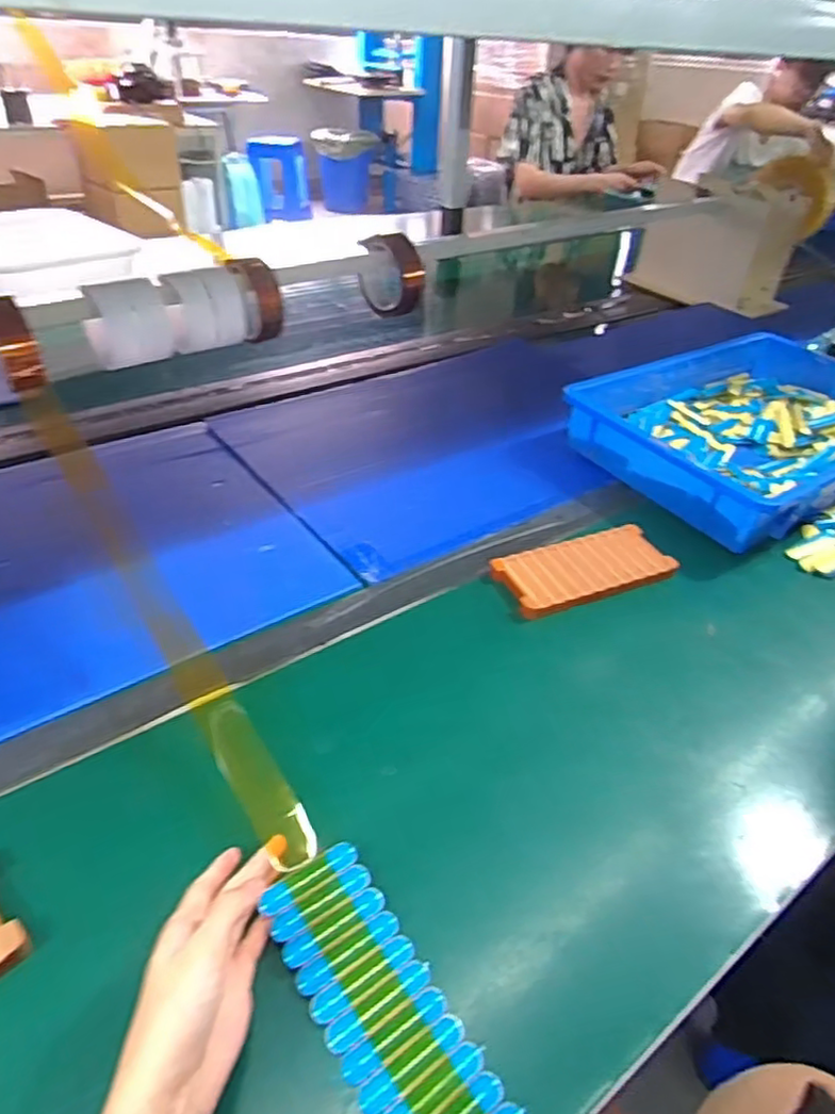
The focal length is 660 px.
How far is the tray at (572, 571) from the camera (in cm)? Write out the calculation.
Edge pixels: (513, 600), (674, 558)
Actual size ≈ 16.4 cm
Size in the image = √((674 − 513)² + (600 − 558)²) = 166 px
Depth = focal length × actual size ÷ size in the image = 660 × 16.4 ÷ 166 = 65.2 cm
